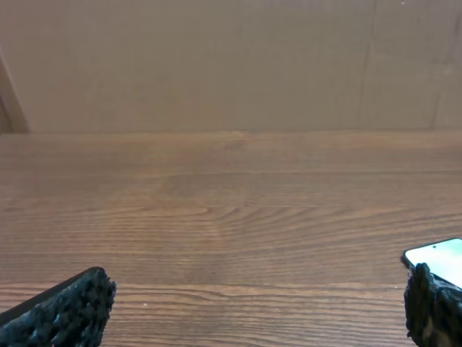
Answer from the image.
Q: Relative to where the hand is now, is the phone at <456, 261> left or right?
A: Right.
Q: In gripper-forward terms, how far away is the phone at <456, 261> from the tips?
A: About 16.6 cm.
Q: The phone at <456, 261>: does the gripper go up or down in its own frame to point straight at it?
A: Down.
